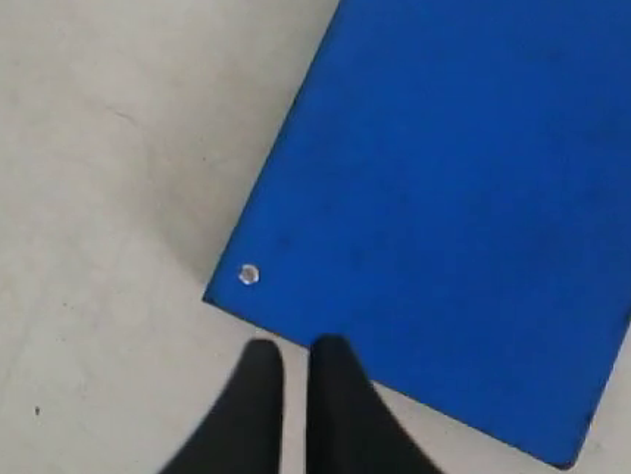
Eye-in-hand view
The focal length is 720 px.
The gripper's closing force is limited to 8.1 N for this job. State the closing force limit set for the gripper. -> 8.1 N
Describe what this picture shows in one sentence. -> A flat blue panel with a small round metallic-looking spot near one corner lies on a pale, lightly marked surface, with two dark gripper fingers at the bottom edge.
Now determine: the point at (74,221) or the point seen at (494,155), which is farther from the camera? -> point at (74,221)
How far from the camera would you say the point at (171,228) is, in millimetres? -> 326
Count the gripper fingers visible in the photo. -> Two
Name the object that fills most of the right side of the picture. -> A flat blue panel
